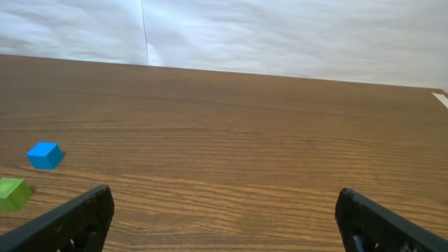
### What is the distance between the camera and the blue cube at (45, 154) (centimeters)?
30.6 centimetres

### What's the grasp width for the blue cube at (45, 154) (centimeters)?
4.0 centimetres

